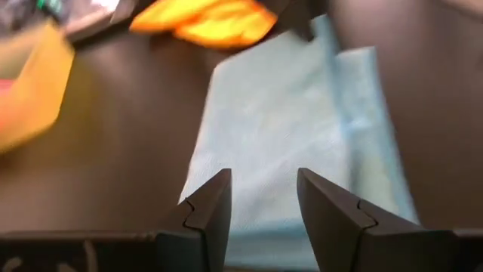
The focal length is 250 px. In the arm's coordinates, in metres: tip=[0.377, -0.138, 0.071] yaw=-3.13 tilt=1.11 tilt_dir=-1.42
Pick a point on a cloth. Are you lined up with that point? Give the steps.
Cloth: pixel (215, 23)
Going straight down, the gripper lands at: (288, 238)
Gap right in the image ≈ -0.065 m
Gap up in the image ≈ 0.310 m
Image right, in the arm's axes = (cos(yaw), sin(yaw)) = (cos(-3.13), sin(-3.13)) = (-1.000, -0.012)
Image up, in the arm's axes = (-sin(yaw), cos(yaw)) = (0.012, -1.000)
Move = gap right × image right + gap up × image up = -0.065 × (-1.000, -0.012) + 0.310 × (0.012, -1.000) = (0.069, -0.309) m
Target = tip + move = (0.377, -0.138) + (0.069, -0.309) = (0.446, -0.447) m
Distance to move = √(0.069² + (-0.309)²) = 0.317 m
Lined up (within 0.02 m)? 0.317 ≥ 0.02, so no
